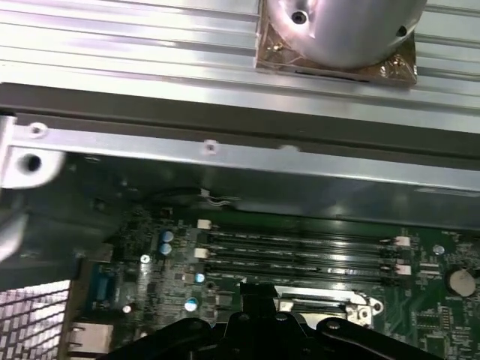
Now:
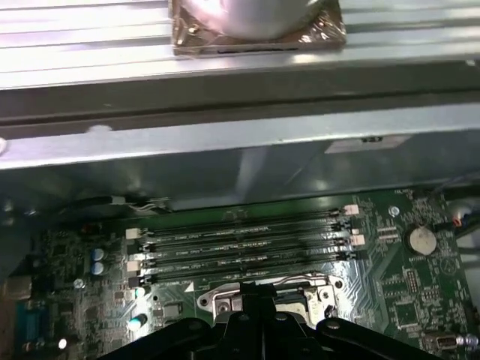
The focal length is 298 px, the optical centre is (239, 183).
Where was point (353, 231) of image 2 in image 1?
[398, 261]
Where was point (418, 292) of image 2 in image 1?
[450, 329]
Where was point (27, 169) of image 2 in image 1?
[227, 168]
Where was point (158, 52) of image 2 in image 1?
[242, 62]
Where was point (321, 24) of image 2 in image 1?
[395, 63]
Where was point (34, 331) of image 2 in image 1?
[103, 293]
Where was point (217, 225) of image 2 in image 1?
[276, 231]
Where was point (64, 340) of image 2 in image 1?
[128, 307]
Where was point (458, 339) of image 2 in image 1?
out of view
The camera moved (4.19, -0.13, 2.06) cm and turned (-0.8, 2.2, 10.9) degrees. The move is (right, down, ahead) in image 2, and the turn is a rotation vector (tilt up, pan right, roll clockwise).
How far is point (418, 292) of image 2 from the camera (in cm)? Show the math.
Same point in image 1: (450, 329)
Lens distortion: small
Corrected for the turn = (450, 329) rotated by (0.8, -2.2, -10.9) degrees = (455, 280)
Shift in x = 455 − 418 = 37 px
Pixels from centre = 455 − 239 = 216 px
Depth = (focal length × move right − pixels from centre × move ahead) ÷ shift = (298 × 4.19 − 216 × 2.06) ÷ 37 = (1248.62 − 444.96) ÷ 37 = 803.66 ÷ 37 = 21.7 cm
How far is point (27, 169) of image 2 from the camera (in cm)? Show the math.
Same point in image 1: (227, 168)
Lens distortion: small
Corrected for the turn = (227, 168) rotated by (0.8, -2.2, -10.9) degrees = (213, 167)
Shift in x = 213 − 27 = 186 px
Pixels from centre = 213 − 239 = -26 px
Depth = (focal length × move right − pixels from centre × move ahead) ÷ shift = (298 × 4.19 − (-26) × 2.06) ÷ 186 = (1248.62 − (-53.56)) ÷ 186 = 1302.18 ÷ 186 = 7.0 cm
